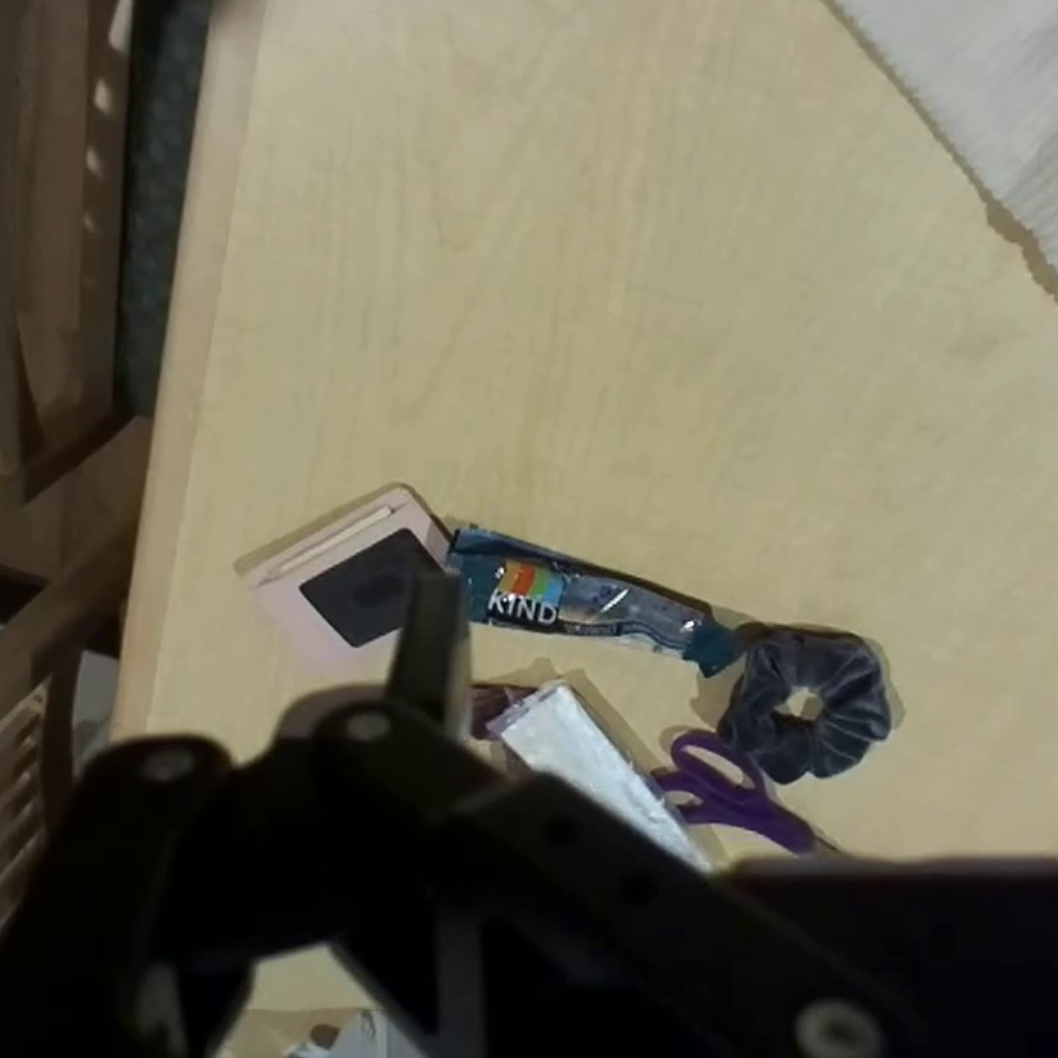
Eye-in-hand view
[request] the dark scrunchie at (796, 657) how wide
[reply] About 8.7 centimeters
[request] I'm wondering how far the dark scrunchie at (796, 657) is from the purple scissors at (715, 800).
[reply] About 12.1 centimeters
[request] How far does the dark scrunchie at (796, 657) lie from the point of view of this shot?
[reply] About 60.6 centimeters
